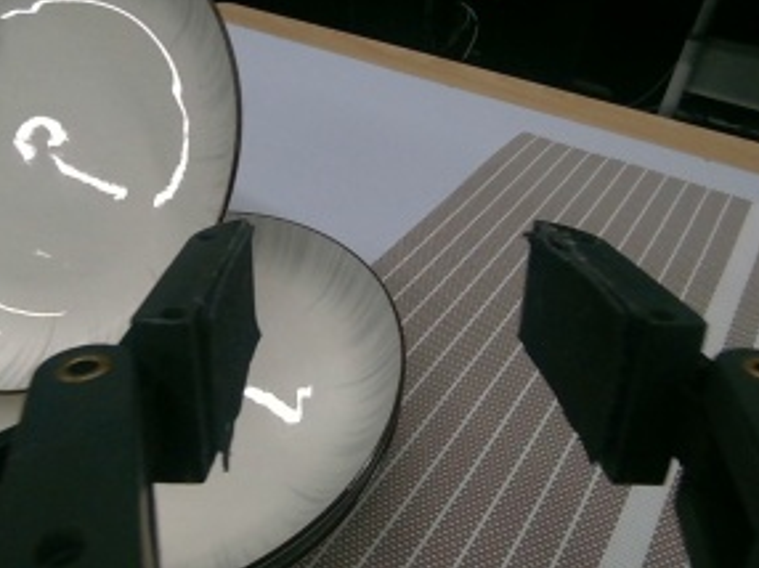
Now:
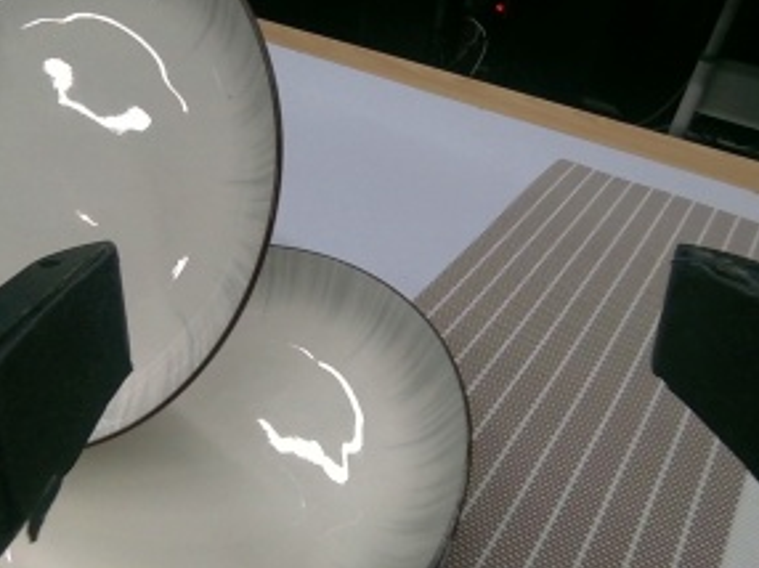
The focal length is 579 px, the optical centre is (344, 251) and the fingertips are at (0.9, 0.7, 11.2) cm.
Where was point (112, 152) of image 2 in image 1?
[101, 133]
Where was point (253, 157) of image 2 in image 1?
[218, 136]
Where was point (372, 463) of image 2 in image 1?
[322, 400]
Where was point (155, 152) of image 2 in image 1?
[137, 133]
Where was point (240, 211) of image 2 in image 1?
[207, 181]
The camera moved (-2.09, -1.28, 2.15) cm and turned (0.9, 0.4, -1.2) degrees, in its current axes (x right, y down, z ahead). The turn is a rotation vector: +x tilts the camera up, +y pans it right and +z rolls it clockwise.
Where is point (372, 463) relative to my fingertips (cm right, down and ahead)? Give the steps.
In image 1: (322, 400)
Lens distortion: small
Corrected for the turn = (322, 400) rotated by (-0.9, -0.4, 1.2) degrees = (315, 409)
Shift in x = 315 - 372 = -57 px
Pixels from centre = 315 - 344 = -29 px
Depth = (focal length * move right - pixels from centre * move ahead) / shift = (579 * (-2.09) - (-29) * 2.15) / (-57) = (-1210.11 - (-62.35)) / (-57) = -1147.76 / (-57) = 20.1 cm
Right of the camera = (x - centre x) * depth / focal length = (372 - 344) * 20.1 / 579 = 1.0 cm
Down from the camera = (y - centre y) * depth / focal length = (463 - 251) * 20.1 / 579 = 7.4 cm
Offset = (right, down, depth) - fingertips = (1.0, 7.4, 20.1) - (0.9, 0.7, 11.2) = (0.1, 6.7, 8.9) cm
Between the fingers? no
